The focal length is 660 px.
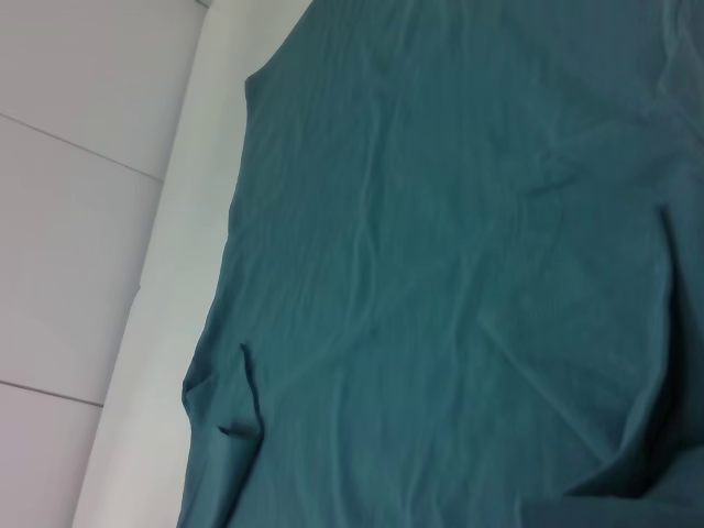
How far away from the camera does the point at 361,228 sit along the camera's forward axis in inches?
18.19

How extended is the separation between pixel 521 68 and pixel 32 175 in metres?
0.86

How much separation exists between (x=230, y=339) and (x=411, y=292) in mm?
254

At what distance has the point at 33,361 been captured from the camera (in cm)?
93.2

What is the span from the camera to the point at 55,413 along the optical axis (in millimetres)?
930

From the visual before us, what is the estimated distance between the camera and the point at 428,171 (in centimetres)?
41.2

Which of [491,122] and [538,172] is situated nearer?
[538,172]

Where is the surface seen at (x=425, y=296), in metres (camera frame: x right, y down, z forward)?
(0.037, 0.017, 0.370)

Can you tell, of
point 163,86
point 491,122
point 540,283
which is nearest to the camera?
point 540,283

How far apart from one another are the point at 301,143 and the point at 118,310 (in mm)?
543

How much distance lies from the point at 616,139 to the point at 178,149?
35.87 inches

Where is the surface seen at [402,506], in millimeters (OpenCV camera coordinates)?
(21, 117, 327)

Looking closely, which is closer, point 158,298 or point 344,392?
point 344,392

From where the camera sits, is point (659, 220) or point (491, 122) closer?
point (659, 220)

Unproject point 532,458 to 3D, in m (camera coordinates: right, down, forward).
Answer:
(0.071, 0.078, 0.274)

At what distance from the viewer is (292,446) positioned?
1.442ft

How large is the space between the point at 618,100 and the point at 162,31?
42.68 inches

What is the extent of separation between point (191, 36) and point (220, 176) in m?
0.54

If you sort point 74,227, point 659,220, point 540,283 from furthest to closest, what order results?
point 74,227
point 540,283
point 659,220

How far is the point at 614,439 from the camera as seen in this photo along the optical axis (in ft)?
0.81

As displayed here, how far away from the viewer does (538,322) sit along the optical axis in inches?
11.51

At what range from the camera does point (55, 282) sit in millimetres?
978

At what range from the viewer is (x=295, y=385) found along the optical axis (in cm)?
46.4
